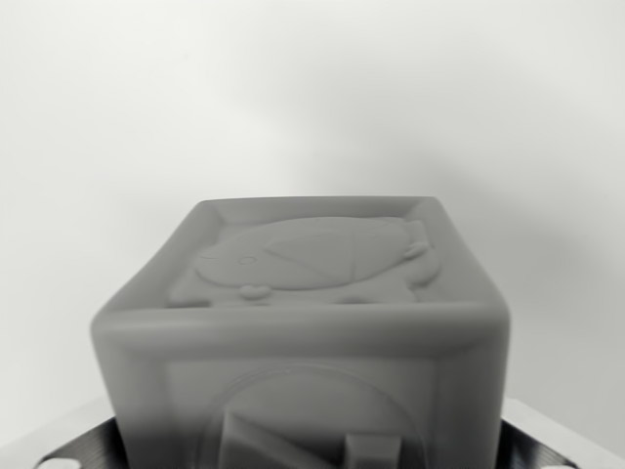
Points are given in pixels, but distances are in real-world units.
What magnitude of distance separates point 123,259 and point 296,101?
11.1 cm

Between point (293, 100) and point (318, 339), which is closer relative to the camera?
point (318, 339)

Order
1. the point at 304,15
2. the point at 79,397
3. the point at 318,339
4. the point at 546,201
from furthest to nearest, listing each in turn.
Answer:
the point at 79,397, the point at 546,201, the point at 304,15, the point at 318,339

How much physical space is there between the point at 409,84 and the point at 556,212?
9.0 centimetres

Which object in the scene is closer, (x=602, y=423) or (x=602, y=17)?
(x=602, y=17)

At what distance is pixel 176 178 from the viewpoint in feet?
0.740

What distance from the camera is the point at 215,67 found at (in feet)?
0.697

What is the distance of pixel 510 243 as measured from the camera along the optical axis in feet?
0.766

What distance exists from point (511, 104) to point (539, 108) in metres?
0.013

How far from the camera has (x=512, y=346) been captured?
0.248m

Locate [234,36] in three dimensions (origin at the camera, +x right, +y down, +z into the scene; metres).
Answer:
(-0.036, -0.084, 0.209)

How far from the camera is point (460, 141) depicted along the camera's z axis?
0.220m

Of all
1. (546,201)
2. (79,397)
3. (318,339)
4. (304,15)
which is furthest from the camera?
(79,397)

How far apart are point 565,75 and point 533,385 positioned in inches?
5.94

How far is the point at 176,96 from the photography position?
0.216 meters

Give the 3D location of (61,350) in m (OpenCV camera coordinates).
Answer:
(-0.130, 0.057, 0.250)

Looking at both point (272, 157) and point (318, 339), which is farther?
point (272, 157)

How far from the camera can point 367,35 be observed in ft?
0.684

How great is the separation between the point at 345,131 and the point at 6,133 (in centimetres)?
15.0

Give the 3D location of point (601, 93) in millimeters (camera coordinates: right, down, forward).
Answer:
(121, -62, 215)

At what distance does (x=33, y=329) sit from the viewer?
0.811 feet

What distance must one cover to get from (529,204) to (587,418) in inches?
4.81

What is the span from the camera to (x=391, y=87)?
0.214 meters
